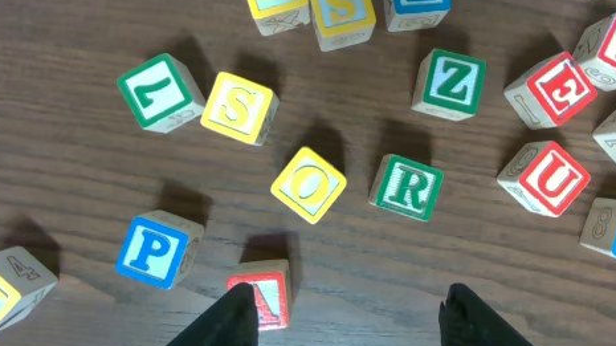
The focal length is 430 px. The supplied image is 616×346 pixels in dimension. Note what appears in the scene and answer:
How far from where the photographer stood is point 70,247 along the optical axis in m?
0.258

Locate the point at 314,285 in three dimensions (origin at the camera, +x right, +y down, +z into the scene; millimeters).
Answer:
(4, 65, 252)

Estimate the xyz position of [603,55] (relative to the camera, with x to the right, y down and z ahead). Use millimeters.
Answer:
(157, -63, 213)

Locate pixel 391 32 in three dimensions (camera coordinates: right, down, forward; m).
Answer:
(0.049, -0.083, 0.247)

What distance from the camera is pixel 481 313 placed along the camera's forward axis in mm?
76

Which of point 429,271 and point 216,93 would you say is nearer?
point 216,93

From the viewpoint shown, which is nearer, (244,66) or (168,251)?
(168,251)

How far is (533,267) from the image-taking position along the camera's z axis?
0.246m

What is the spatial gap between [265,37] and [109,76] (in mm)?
92

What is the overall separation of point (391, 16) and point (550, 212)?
0.135 metres

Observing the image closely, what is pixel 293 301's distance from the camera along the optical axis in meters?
0.253

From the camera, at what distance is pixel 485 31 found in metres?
0.245

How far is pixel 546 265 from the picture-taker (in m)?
0.246

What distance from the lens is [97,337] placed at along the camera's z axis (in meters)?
0.258

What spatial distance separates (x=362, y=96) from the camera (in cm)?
24.9

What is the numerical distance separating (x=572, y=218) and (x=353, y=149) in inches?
5.45

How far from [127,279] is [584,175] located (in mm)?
258

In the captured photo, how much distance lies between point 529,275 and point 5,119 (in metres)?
0.316

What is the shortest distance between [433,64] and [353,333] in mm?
158

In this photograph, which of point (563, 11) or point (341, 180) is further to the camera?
point (563, 11)

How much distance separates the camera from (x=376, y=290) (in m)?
0.251
